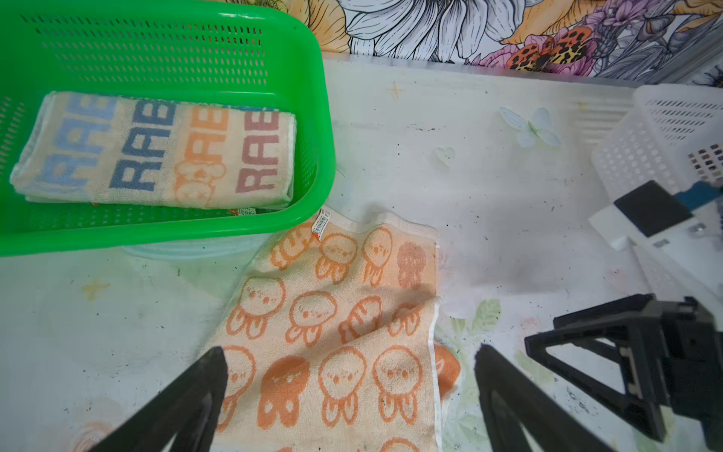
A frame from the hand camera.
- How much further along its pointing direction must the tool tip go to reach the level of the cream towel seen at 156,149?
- 22.7 centimetres.
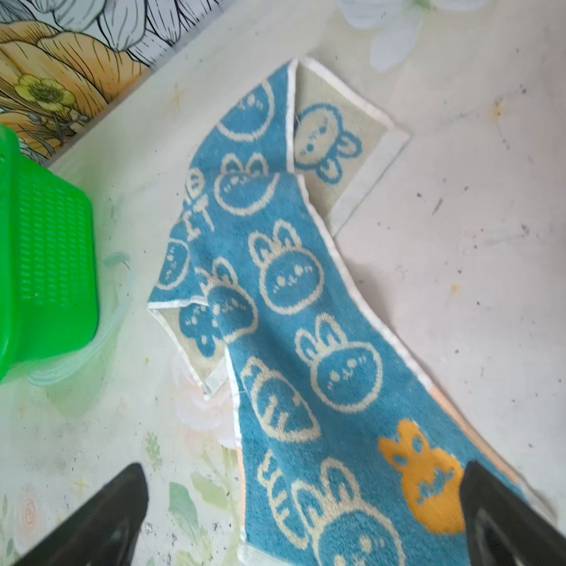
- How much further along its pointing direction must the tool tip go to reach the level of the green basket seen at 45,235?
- 27.4 centimetres.
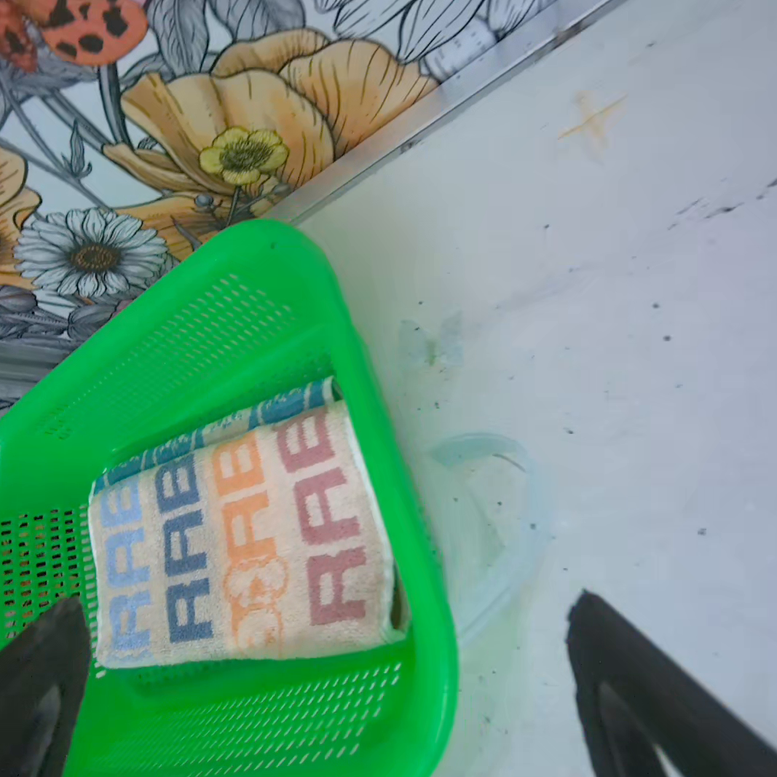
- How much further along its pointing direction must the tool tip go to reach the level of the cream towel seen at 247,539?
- 17.1 centimetres.
